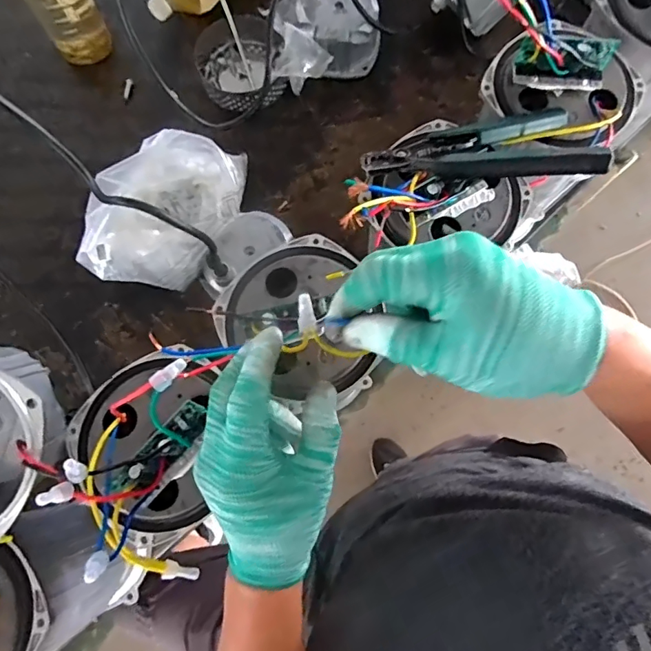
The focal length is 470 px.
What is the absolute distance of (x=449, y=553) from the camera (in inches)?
11.63

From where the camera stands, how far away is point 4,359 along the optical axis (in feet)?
1.091

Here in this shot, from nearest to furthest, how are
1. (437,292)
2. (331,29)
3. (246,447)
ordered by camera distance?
(437,292) < (246,447) < (331,29)

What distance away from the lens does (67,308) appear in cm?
63.0

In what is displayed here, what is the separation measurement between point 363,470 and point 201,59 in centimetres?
107.6

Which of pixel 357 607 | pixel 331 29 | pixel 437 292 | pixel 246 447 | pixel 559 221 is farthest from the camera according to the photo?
pixel 559 221

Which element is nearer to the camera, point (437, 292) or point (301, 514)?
point (437, 292)

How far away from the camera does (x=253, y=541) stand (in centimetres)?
29.3

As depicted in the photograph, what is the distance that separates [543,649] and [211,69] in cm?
80.1

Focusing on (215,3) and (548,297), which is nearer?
(548,297)

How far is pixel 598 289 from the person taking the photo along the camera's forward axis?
148.0 centimetres

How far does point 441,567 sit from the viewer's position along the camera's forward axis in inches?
11.41

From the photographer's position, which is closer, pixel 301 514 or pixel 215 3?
pixel 301 514

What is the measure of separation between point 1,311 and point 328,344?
1.839 ft

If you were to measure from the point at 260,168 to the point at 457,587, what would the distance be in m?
0.585

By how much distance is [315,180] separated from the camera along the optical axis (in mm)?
694

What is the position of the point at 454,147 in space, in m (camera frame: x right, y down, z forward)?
(0.110, -0.152, 0.396)

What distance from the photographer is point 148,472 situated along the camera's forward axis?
33.1 cm

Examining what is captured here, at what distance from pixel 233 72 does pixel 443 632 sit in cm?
76.2

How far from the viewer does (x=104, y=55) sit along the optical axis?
74.1 cm

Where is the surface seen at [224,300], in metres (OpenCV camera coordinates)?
(-0.084, -0.021, 0.393)

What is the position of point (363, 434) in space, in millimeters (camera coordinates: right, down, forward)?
(111, 317, 1354)

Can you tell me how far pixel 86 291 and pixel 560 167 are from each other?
23.34 inches
